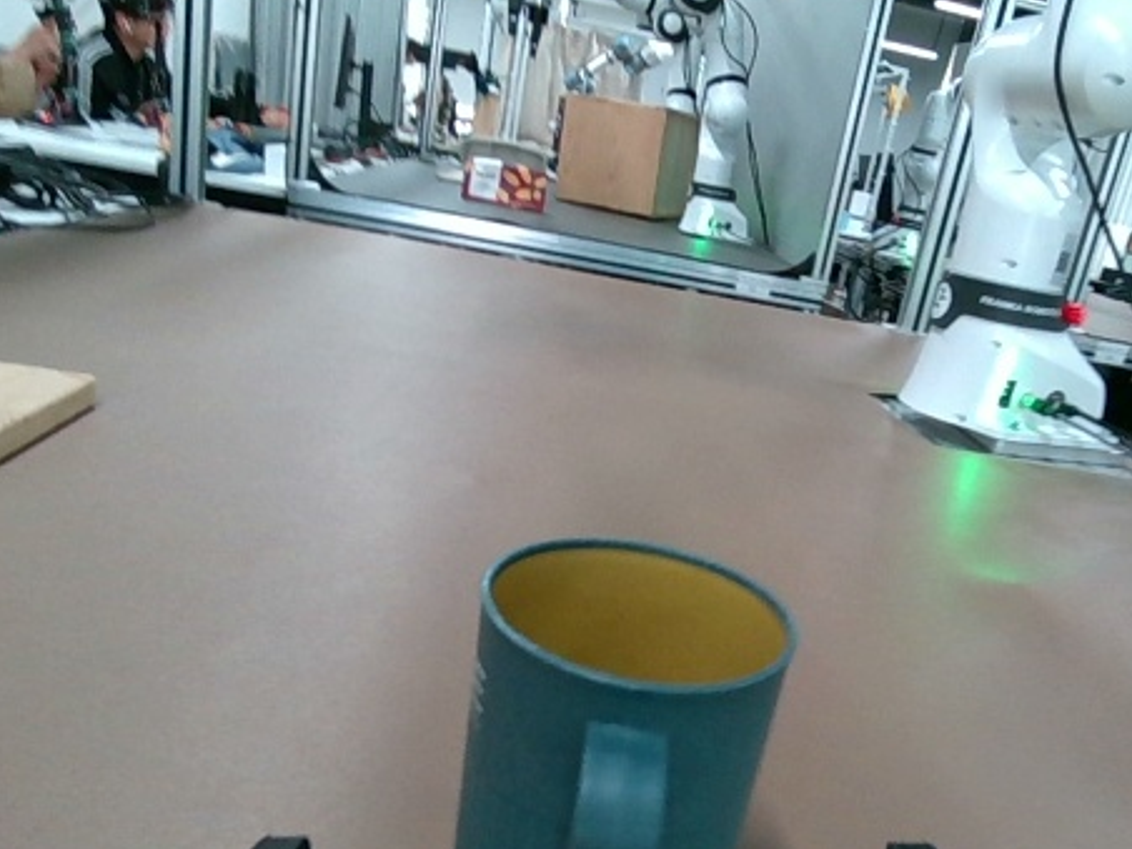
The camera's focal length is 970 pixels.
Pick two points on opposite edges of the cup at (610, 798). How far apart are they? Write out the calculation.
Real size ≈ 7.0 cm
Edge pixels: (467, 758), (737, 834)
Apparent size = √((737 - 467)² + (834 - 758)²) = 280 px
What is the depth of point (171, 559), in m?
0.421
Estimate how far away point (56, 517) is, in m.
0.434
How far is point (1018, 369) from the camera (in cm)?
93.6
